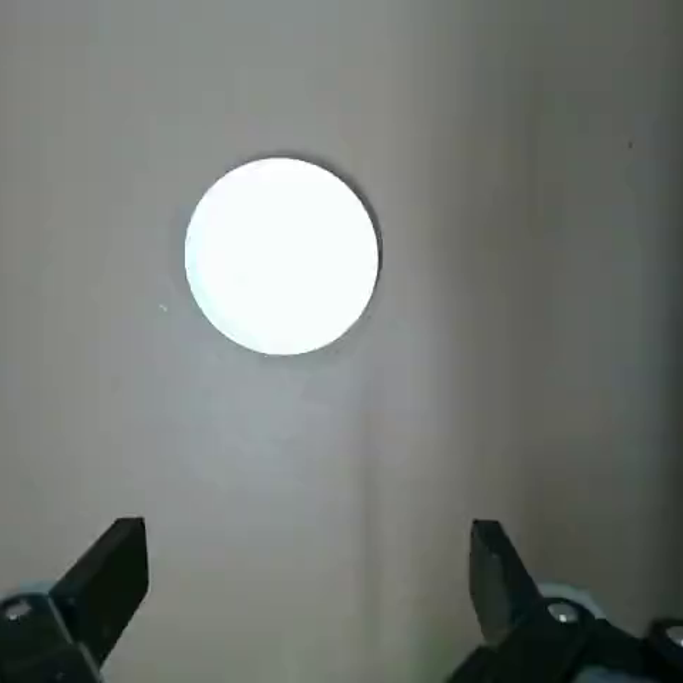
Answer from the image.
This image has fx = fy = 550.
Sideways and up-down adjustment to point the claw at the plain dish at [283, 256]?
Left by 5.4 cm / up by 9.1 cm.
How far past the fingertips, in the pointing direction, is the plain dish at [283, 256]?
39.2 cm.
